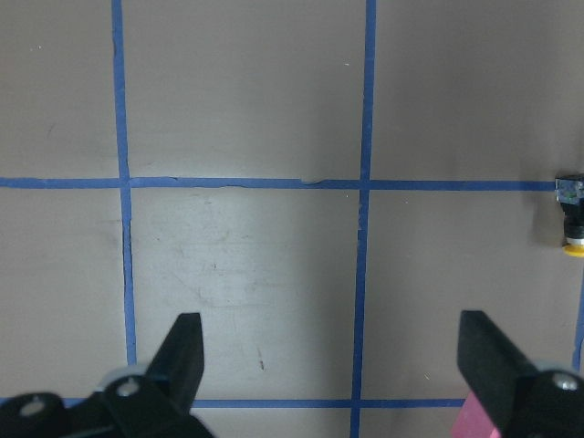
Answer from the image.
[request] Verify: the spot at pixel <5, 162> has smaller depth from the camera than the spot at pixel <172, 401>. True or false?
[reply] false
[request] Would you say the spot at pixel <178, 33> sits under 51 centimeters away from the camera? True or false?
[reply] true
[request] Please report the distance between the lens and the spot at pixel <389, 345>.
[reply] 45.2 centimeters
